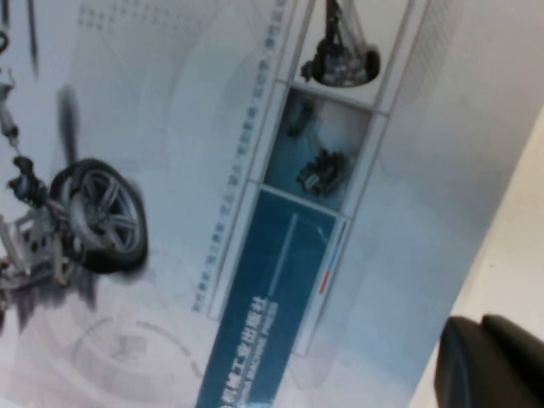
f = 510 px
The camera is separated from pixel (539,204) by 0.144 m.
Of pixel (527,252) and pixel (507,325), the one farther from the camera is pixel (527,252).
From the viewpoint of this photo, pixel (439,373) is 0.118 m away.
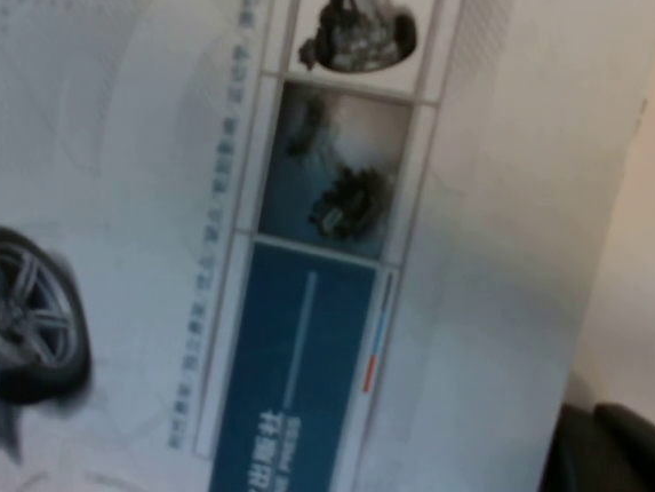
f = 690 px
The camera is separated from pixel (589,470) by 0.092 m.
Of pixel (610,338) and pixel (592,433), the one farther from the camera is pixel (610,338).
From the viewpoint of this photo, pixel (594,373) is 0.123 m away.
